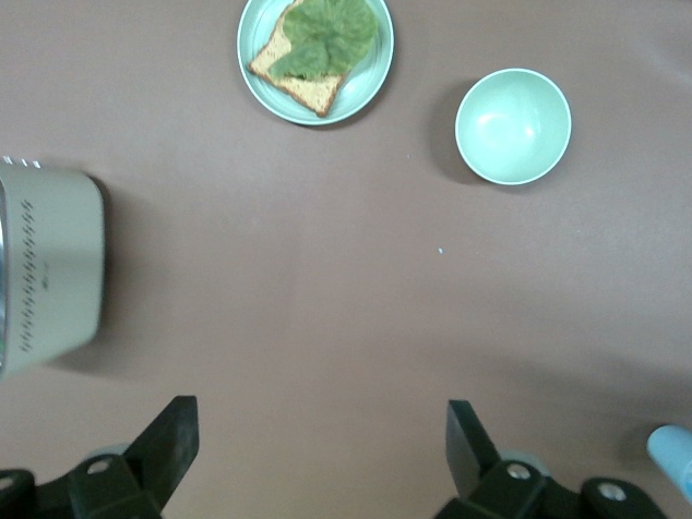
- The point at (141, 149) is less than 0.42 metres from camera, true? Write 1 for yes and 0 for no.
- 0
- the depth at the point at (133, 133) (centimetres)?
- 58.6 centimetres
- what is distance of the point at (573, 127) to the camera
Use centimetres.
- 54.4 centimetres
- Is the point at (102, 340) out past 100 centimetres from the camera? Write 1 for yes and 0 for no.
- 0
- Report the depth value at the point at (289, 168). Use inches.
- 22.7 inches
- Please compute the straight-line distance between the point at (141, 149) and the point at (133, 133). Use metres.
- 0.024 metres
